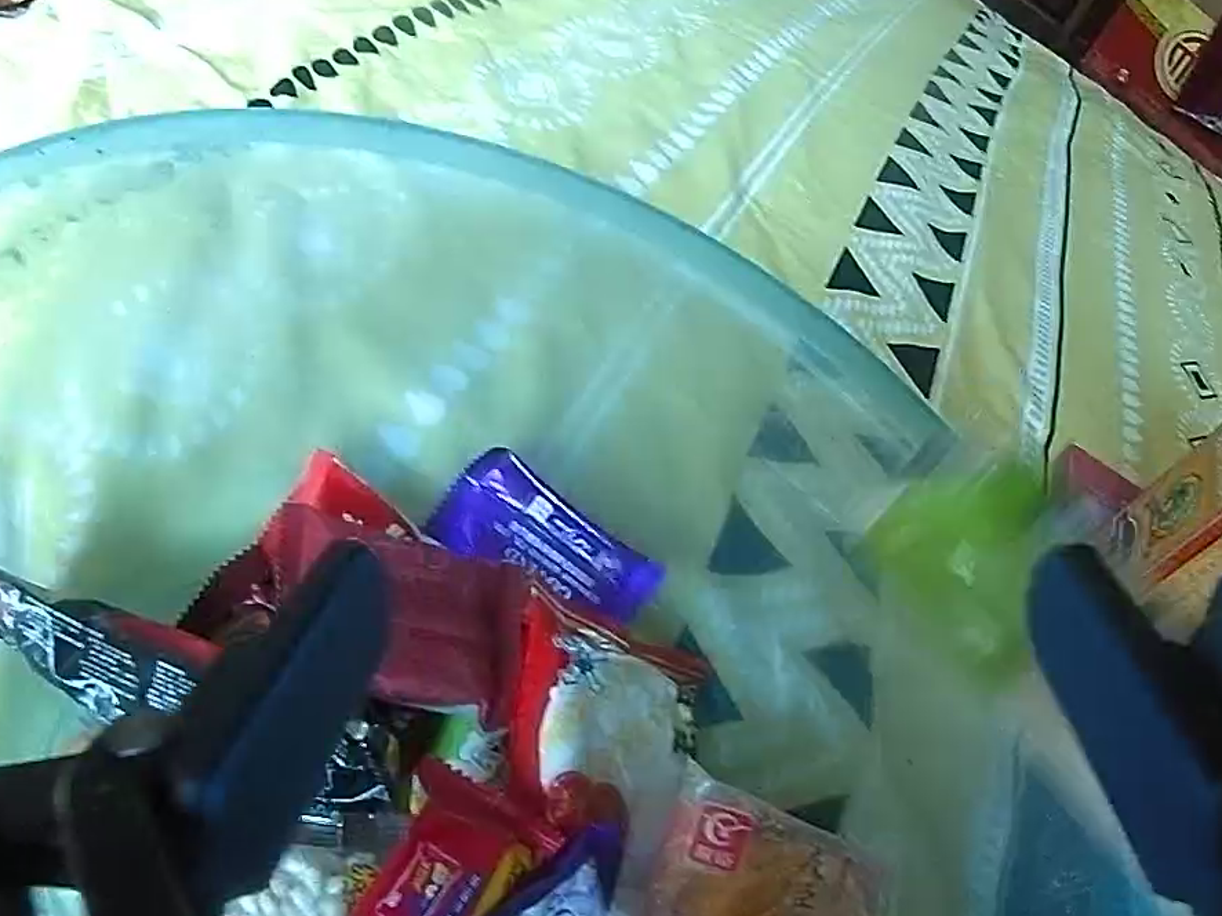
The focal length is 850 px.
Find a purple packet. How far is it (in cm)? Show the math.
Location: (546, 529)
Edges: (451, 484), (654, 599)
Size in pixels = √((654 - 451)² + (599 - 484)²) = 233 px
Real size ≈ 7.6 cm
Distance = focal length × real size / size in pixels = 850 × 7.6 / 233 = 27.7 cm
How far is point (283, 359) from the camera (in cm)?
28.6
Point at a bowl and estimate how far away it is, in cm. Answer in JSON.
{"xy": [64, 232], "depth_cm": 26.4}
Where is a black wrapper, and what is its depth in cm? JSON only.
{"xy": [64, 646], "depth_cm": 15.5}
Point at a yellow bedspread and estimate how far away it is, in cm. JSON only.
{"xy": [657, 11], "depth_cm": 62.1}
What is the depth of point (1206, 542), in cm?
32.4
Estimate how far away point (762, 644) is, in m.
0.294
